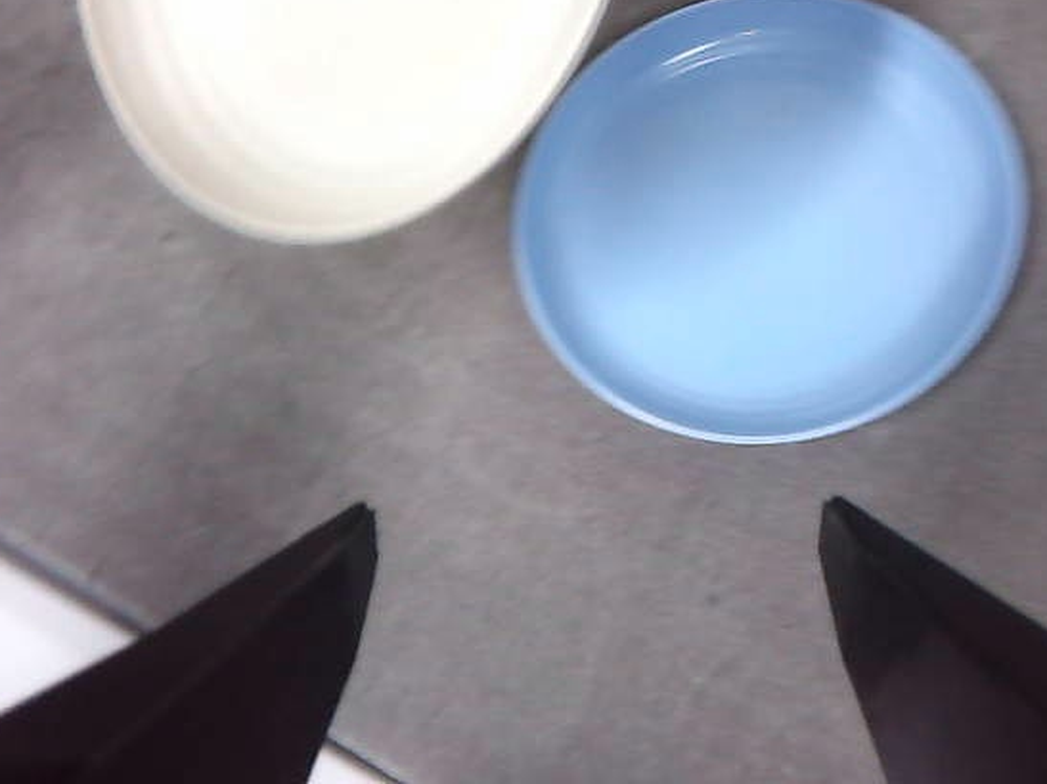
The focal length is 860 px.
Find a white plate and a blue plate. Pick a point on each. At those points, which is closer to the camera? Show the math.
White plate: at (324, 43), depth: about 29.1 cm
Blue plate: at (770, 215), depth: about 36.7 cm
Compare the depths: 29.1 < 36.7
Answer: white plate
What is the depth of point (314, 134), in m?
0.290
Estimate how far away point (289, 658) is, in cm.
9.5
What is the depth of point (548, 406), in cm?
36.3
